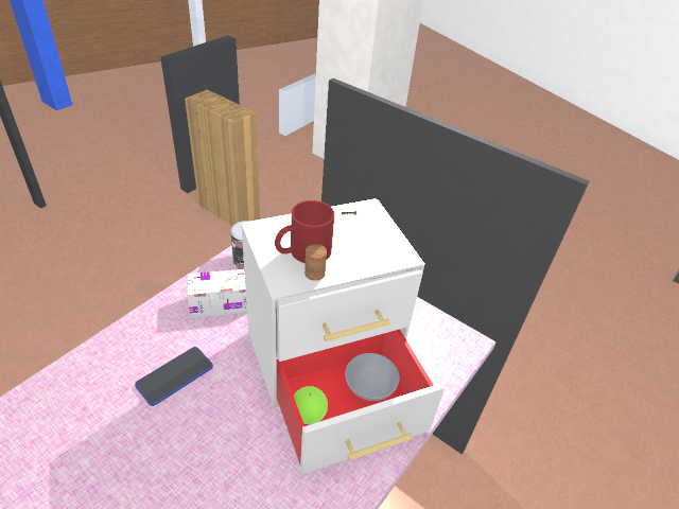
What's the range from the camera to the cylinder at pixel column 315, row 262? 0.865 m
How far does the camera sit from the mug at pixel column 306, row 232? 0.877 m
what is distance between the phone at pixel column 173, row 375 and the mug at pixel column 306, row 232 0.460 m
How far does the phone at pixel column 173, row 375 lie from the point of view of this shot? 1.094 m
